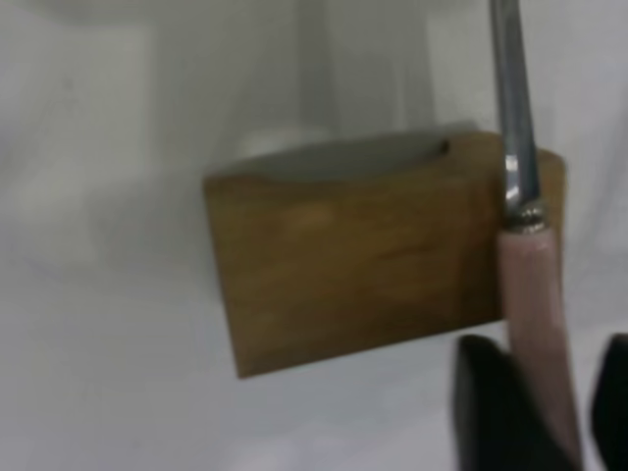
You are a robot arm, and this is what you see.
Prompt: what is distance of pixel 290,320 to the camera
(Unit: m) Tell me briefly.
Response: 0.112 m, roughly.

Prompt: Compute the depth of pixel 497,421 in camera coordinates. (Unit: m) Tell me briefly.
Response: Maybe 0.091 m.

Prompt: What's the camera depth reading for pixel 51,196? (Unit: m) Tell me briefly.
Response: Approximately 0.129 m.

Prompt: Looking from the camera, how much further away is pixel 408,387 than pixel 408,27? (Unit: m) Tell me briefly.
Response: by 0.031 m

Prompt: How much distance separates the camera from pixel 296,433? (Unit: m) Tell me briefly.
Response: 0.162 m or so.

